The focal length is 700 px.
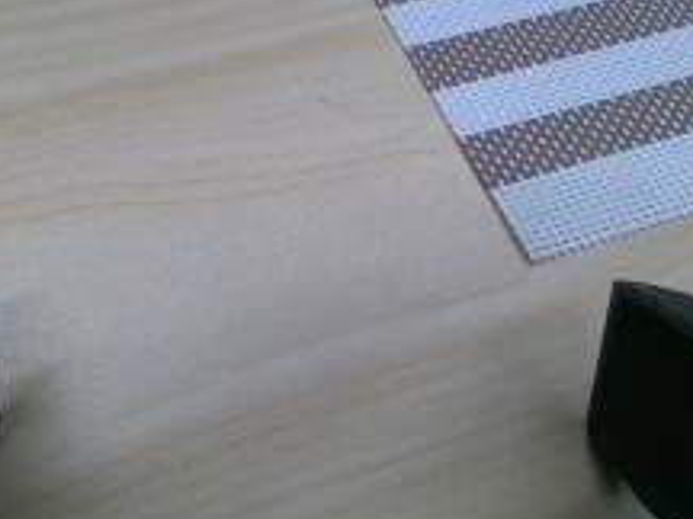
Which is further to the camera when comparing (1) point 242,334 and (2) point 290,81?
(2) point 290,81

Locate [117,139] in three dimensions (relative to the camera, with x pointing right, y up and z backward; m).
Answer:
(-0.041, 0.021, -0.119)

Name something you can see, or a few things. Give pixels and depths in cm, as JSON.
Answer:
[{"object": "striped placemat", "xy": [675, 43], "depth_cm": 14.7}]

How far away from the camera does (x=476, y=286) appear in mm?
115

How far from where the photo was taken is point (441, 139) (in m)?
0.13

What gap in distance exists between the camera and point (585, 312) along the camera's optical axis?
11.5 cm

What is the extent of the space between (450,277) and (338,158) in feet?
0.09

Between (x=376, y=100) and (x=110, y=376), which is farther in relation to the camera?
(x=376, y=100)

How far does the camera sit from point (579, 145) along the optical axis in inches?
5.17

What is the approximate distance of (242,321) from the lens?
10.6cm

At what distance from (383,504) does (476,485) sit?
0.044ft

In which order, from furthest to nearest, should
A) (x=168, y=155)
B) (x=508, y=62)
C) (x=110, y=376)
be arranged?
1. (x=508, y=62)
2. (x=168, y=155)
3. (x=110, y=376)

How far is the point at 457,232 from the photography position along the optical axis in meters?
0.12

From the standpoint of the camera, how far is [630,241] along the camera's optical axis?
123 millimetres

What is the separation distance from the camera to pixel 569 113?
13.5 cm

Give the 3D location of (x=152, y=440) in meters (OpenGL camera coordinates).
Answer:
(-0.028, -0.026, -0.095)

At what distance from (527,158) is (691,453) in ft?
0.21

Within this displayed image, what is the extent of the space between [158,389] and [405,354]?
37 millimetres
